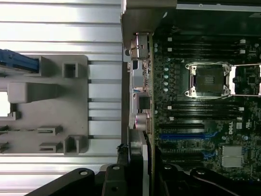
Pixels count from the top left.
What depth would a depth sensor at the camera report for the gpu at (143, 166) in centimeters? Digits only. 12
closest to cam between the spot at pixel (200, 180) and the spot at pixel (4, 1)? spot at pixel (200, 180)
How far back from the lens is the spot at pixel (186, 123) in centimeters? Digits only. 39
